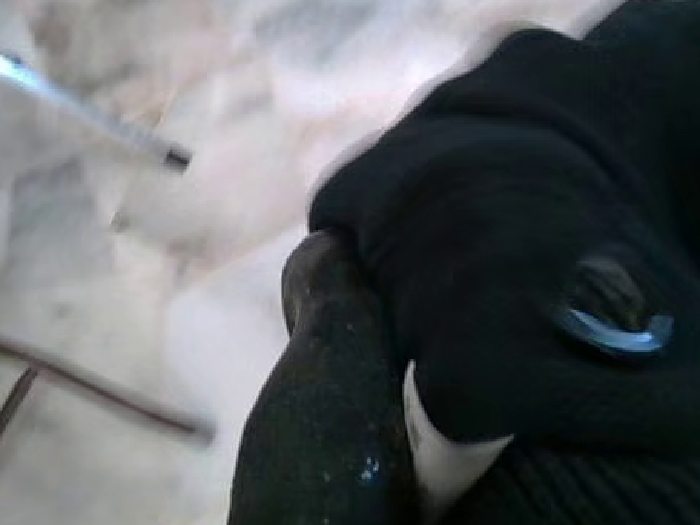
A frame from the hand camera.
**Question:** In three-dimensional space, how far apart are the point at (51, 318) and the point at (662, 75)? Report lengths in metres. Roughly is fine.
**Answer:** My estimate is 0.98 metres.

**Question:** Need depth of the point at (662, 75) from the camera. Report lengths in metres. Roughly is fine.
**Answer:** Depth: 0.11 metres.

**Question:** How far from the camera would you say the point at (401, 17) is? Report lengths in metres. Roughly is fine.
**Answer:** Roughly 0.84 metres.

**Question:** What is the distance between the camera and the point at (278, 181)? Report lengths in metres. Roughly is fine.
**Answer:** Depth: 0.86 metres.

**Question:** What is the range offset of the point at (329, 103) behind the point at (530, 507)? Report lengths in metres. Roughly is fine.
**Answer:** The point at (329, 103) is farther by 0.79 metres.

**Question:** Depth estimate for the point at (383, 280), please. Report lengths in metres. Roughly is fine.
**Answer:** It's roughly 0.07 metres from the lens.

**Question:** What distance is the point at (51, 318) from the camera at? Report lengths in metres. Roughly is fine.
**Answer:** Depth: 0.94 metres.

